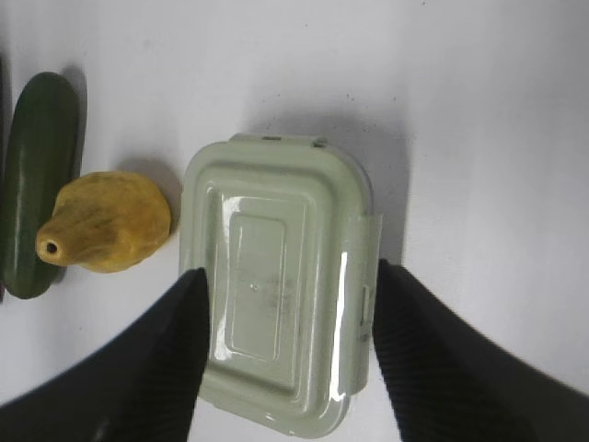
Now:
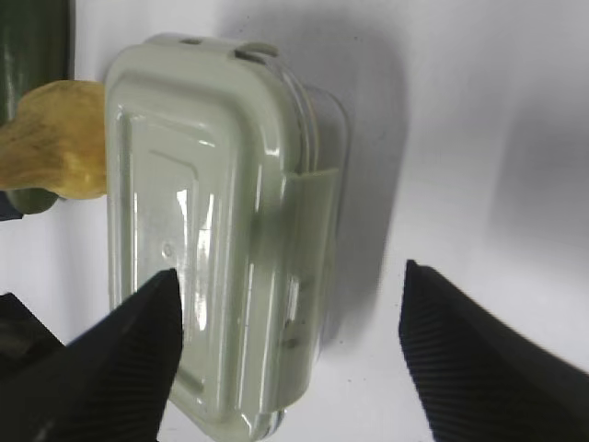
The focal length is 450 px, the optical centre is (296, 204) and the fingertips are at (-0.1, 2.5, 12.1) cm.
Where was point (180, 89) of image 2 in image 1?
[272, 169]
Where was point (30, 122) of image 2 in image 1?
[86, 206]
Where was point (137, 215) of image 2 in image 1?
[222, 264]
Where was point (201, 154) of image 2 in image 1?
[291, 211]
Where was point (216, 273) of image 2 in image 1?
[308, 293]
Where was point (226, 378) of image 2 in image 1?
[318, 374]
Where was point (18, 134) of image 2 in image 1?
[80, 217]
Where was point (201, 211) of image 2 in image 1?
[289, 252]
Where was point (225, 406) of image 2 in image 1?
[317, 398]
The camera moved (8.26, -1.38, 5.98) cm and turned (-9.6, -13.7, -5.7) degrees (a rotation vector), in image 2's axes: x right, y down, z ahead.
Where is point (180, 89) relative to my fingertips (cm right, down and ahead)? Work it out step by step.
Match in image 1: (272, 169)
Lens distortion: small
With the camera's turn undone = (272, 169) rotated by (9.6, 13.7, 5.7) degrees = (389, 93)
Disparity in x = 389 - 180 = 209 px
Pixels from centre = 389 - 296 = 93 px
Depth = (focal length * move right - pixels from centre * move ahead) / disparity = (450 * 8.26 - 93 * 5.98) / 209 = (3717 - 556.14) / 209 = 3160.86 / 209 = 15.1 cm
Right of the camera = (x - centre x) * depth / focal length = (180 - 296) * 15.1 / 450 = -3.9 cm
Down from the camera = (y - centre y) * depth / focal length = (89 - 204) * 15.1 / 450 = -3.9 cm
Offset = (right, down, depth) - fingertips = (-3.9, -3.9, 15.1) - (-0.1, 2.5, 12.1) = (-3.8, -6.4, 3.0) cm
Between the fingers? no
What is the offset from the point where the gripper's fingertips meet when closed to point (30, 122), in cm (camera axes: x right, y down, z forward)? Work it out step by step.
Match in image 1: (86, 206)
Lens distortion: small
With the camera's turn undone = (86, 206) rotated by (9.6, 13.7, 5.7) degrees = (208, 118)
Disparity in x = 208 - 30 = 178 px
Pixels from centre = 208 - 296 = -88 px
Depth = (focal length * move right - pixels from centre * move ahead) / disparity = (450 * 8.26 - (-88) * 5.98) / 178 = (3717 - (-526.24)) / 178 = 4243.24 / 178 = 23.8 cm
Right of the camera: about -13.8 cm
Down from the camera: about -4.3 cm
Offset = (right, down, depth) - fingertips = (-13.8, -4.3, 23.8) - (-0.1, 2.5, 12.1) = (-13.7, -6.8, 11.7) cm
Between the fingers? no
